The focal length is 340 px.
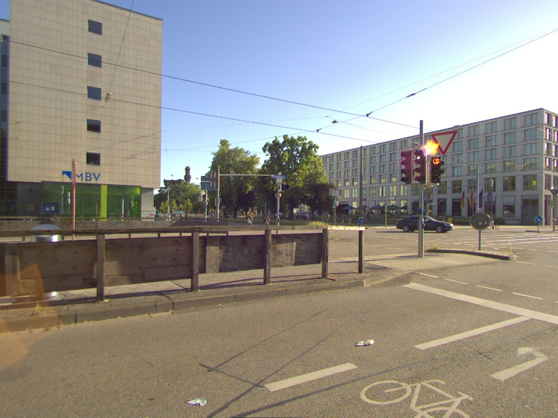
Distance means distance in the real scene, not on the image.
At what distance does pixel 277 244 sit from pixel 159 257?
2.25 metres

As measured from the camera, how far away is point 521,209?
244 ft

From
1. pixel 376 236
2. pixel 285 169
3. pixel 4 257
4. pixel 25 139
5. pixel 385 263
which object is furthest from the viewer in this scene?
pixel 285 169

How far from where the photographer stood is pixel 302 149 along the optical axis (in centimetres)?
6708

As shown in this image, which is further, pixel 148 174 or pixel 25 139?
pixel 148 174

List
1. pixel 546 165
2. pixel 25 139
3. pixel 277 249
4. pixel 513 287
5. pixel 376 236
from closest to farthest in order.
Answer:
pixel 277 249, pixel 513 287, pixel 376 236, pixel 25 139, pixel 546 165

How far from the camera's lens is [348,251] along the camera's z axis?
13.0m

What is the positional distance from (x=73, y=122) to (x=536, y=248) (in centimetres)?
3836

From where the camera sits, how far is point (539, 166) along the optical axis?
72.0 m

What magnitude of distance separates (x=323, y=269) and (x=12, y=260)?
17.5ft

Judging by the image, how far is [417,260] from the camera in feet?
34.1

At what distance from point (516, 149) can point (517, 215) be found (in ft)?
44.2

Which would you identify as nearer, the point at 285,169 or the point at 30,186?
the point at 30,186

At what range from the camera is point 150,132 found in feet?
125

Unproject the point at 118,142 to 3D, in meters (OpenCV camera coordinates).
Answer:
(-17.35, -6.89, 36.31)

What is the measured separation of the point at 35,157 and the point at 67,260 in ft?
114

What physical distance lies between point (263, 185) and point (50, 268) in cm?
6639

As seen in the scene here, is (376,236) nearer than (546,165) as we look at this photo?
Yes

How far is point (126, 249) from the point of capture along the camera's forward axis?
17.0ft

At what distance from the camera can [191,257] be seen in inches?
221

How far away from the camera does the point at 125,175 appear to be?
36.7 m

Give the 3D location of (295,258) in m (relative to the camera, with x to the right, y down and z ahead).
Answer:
(0.32, 0.96, 6.92)

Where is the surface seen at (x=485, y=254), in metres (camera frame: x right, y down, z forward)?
(7.05, 1.49, 12.02)
